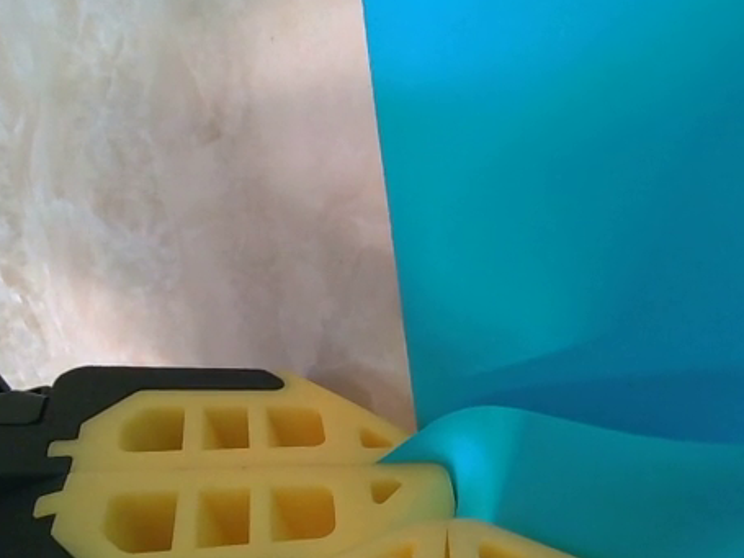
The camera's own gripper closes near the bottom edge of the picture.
<question>If the gripper moves 0.04 m in the direction it points, is it still short of the cyan-blue paper at (672, 126), or not? Answer in JSON.</question>
<answer>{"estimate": false}</answer>
<question>If I wanted my jaws lined up with the cyan-blue paper at (672, 126), how far would I slide sideways? In metres, please. Answer in JSON. Positive means right.</question>
<answer>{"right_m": 0.029}</answer>
<question>As viewed from the wrist camera, by how much is the cyan-blue paper at (672, 126) above or below the gripper's line? In metres, please. Answer in JSON. Use signs: + is down.</question>
<answer>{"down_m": -0.057}</answer>
